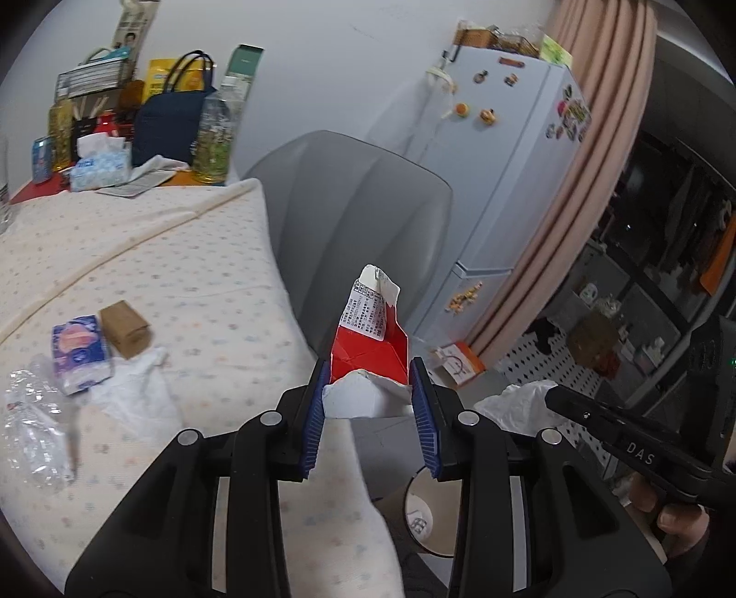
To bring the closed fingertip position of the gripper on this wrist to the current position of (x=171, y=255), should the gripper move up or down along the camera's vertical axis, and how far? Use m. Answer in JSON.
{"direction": "up", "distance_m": 0.084}

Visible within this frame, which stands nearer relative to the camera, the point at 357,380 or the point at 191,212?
the point at 357,380

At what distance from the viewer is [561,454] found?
55mm

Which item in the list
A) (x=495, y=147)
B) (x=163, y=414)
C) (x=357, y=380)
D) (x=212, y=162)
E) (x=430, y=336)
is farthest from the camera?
(x=430, y=336)

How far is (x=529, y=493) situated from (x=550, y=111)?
3.327 ft

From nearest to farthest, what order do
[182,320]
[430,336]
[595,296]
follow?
[182,320] < [430,336] < [595,296]

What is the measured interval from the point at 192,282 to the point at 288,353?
5.66 inches

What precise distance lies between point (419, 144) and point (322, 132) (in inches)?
22.55

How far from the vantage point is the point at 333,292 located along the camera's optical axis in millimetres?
595

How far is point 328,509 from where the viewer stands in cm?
15.7

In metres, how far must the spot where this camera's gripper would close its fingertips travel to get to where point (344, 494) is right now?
0.123

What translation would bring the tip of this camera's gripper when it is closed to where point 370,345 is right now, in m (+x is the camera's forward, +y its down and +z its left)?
(0.021, -0.007, -0.002)

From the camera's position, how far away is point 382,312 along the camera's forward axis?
161mm

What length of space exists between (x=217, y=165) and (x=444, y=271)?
0.853 metres

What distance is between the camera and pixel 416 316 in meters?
1.191

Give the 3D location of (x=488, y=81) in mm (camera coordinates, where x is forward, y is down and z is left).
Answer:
(747, -784, -444)

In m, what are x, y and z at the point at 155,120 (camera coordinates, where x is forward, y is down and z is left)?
(0.394, -0.381, 0.464)

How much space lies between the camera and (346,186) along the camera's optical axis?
0.570 m

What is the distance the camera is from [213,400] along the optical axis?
0.189 metres

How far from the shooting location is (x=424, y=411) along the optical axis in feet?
0.287

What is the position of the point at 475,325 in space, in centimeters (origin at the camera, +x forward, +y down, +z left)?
(143.4, 16.3, -57.9)

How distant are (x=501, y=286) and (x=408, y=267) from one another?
3.309 feet

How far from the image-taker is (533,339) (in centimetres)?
200.9

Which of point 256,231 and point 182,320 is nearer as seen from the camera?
point 182,320

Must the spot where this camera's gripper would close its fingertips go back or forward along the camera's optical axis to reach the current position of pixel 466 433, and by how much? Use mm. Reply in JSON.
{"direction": "back", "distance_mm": 59}

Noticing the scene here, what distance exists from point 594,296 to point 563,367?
927 millimetres

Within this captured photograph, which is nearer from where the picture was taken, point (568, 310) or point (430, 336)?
point (430, 336)
